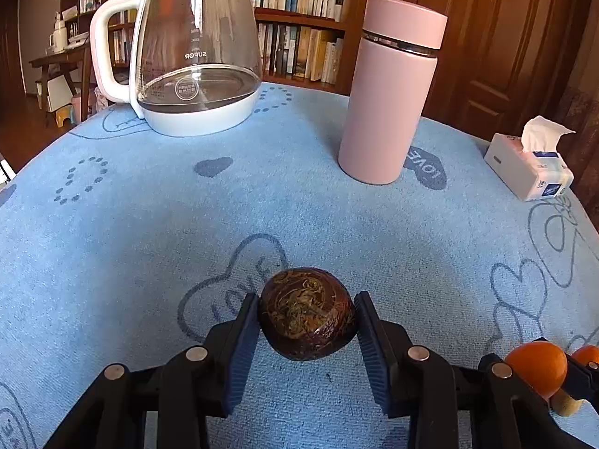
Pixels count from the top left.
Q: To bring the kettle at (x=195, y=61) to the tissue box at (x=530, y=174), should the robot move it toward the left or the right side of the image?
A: Right.
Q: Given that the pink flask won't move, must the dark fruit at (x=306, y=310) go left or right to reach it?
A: Right.
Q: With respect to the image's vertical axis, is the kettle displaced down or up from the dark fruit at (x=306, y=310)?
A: Up.
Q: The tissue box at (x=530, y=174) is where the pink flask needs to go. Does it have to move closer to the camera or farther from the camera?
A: Farther.
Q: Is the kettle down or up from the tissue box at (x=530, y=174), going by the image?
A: Up.
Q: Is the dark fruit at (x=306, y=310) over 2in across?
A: No.
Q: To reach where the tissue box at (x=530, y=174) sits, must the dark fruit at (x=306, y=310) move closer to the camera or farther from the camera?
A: Farther.
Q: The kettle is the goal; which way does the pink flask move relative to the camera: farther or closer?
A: Farther.
